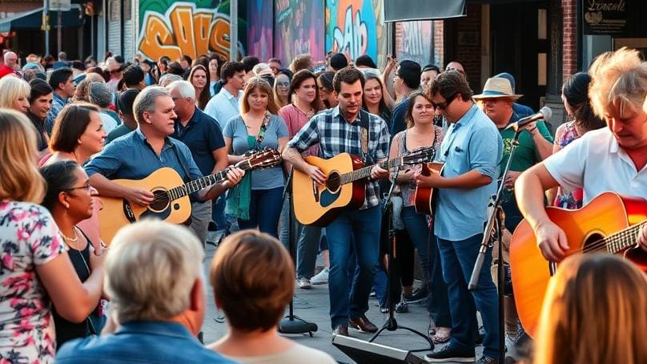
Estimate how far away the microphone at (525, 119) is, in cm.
787.5
